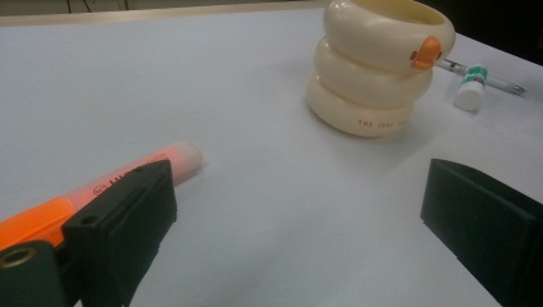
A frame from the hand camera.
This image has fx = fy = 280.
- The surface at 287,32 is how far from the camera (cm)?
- The range from the camera to the surface at 287,32 is 40.6 centimetres.
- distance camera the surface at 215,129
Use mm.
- The estimated depth of the surface at 215,129 from the camera is 228 millimetres.
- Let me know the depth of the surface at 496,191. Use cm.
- Relative to the camera, the surface at 496,191 sits at a depth of 6.7 centimetres.
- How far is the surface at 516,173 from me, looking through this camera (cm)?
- Relative to the camera, the surface at 516,173 sits at a depth of 24.3 centimetres.
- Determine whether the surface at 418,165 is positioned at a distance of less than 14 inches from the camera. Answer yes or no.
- yes
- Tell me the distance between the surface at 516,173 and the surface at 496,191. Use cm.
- A straight line from the surface at 516,173 to the surface at 496,191 would be 24.0 centimetres long.
